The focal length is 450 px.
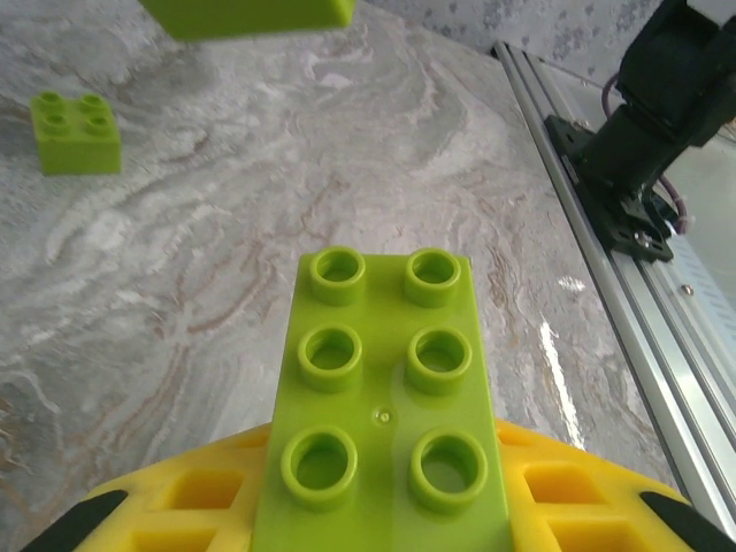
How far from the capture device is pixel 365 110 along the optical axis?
35.1 cm

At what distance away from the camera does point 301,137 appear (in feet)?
0.967

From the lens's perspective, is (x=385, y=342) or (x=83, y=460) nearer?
(x=385, y=342)

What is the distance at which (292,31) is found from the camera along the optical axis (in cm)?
6.5

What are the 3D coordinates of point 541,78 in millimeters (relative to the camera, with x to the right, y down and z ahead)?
(222, -263, 595)

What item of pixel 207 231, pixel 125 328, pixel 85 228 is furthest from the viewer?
pixel 207 231

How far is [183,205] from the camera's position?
8.64 inches

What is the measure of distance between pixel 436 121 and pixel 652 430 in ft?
0.912

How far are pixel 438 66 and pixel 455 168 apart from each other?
190 mm

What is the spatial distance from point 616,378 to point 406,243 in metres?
0.144

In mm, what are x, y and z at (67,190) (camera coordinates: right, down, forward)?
(-137, -39, 199)

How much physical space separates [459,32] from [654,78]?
357 mm

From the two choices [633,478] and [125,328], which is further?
[125,328]

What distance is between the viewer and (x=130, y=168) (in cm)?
22.2

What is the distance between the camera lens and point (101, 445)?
0.142 m

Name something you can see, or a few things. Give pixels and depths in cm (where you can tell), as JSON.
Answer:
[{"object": "table", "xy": [345, 150], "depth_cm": 30.4}, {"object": "small brick", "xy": [247, 12]}, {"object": "loose brick", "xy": [75, 132], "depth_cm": 19.7}, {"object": "green toy block", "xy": [385, 391], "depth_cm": 6.5}]

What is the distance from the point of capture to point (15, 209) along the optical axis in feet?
0.603

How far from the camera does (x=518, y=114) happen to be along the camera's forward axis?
0.471 metres
